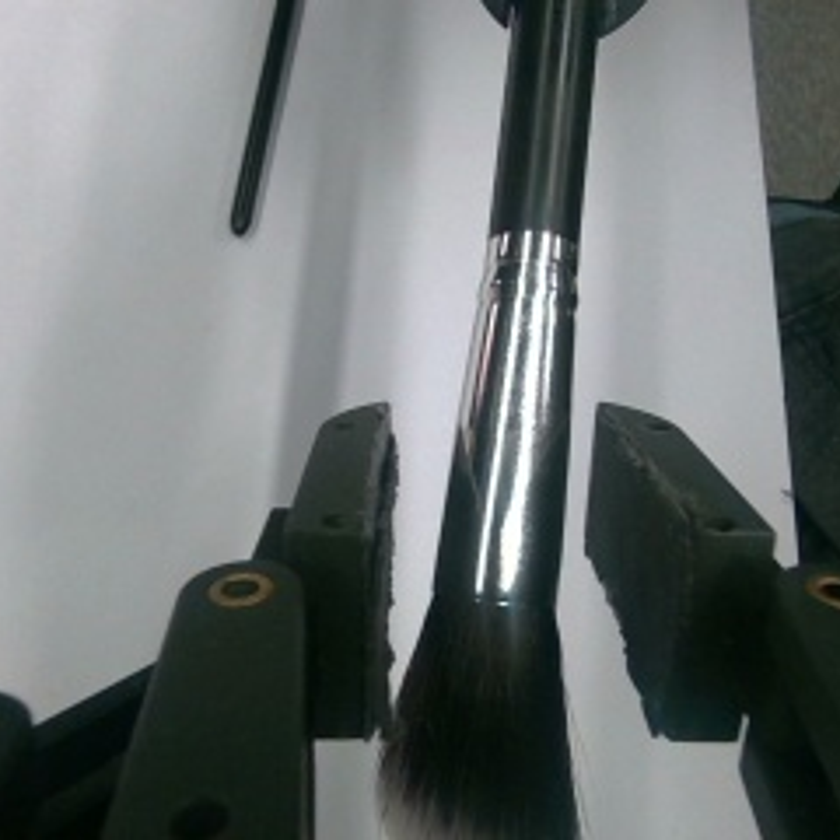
Query: In the real world, how wide is the chrome ferrule? Use centimetres.
Result: 1.3
Query: What is the real-world size of the chrome ferrule at its longest? Use centimetres.
Result: 4.5
Query: Work out how far the chrome ferrule is from the camera's viewpoint. Use centimetres.
Result: 9.0
